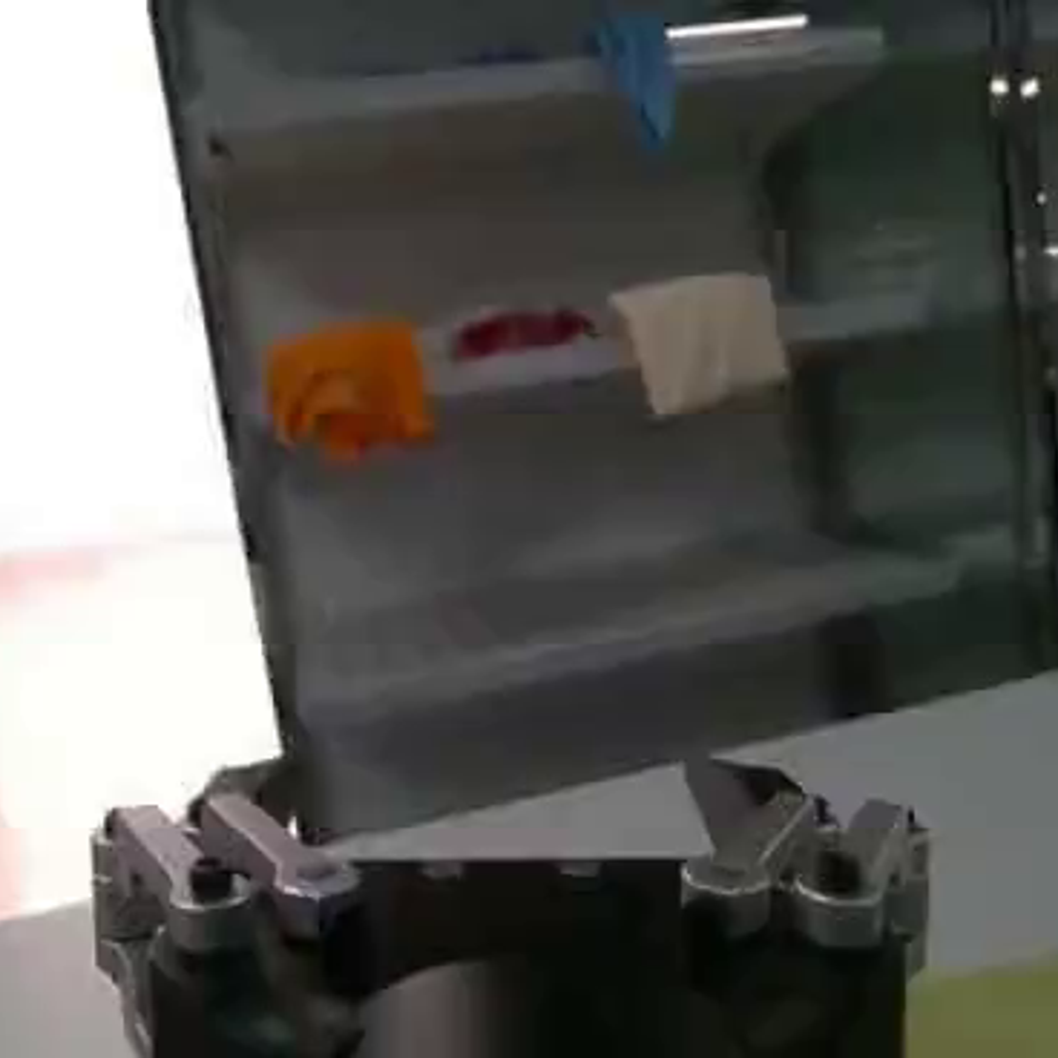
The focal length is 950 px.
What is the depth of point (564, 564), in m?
1.536
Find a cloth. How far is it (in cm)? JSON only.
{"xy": [705, 317], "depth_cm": 116.5}
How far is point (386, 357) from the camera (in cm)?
109.6
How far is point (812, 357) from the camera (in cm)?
154.6
